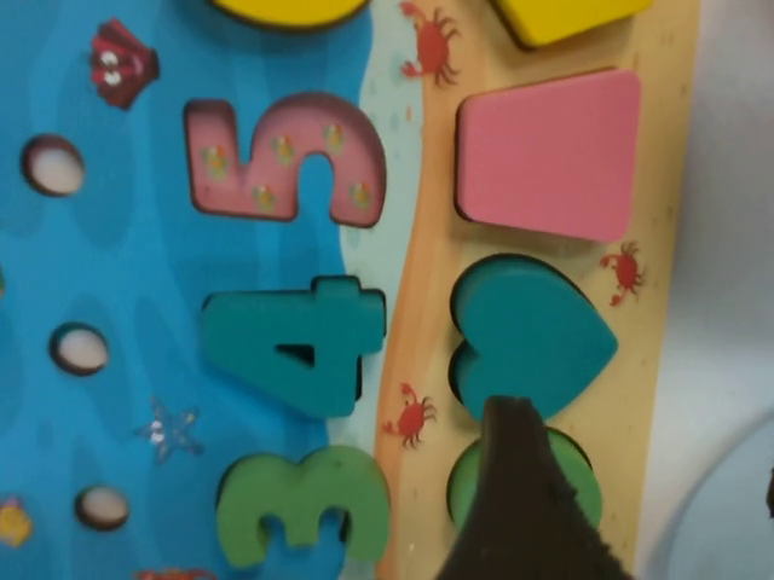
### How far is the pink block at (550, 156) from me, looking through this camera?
roughly 14.5 cm

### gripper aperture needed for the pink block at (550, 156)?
roughly 3.6 cm

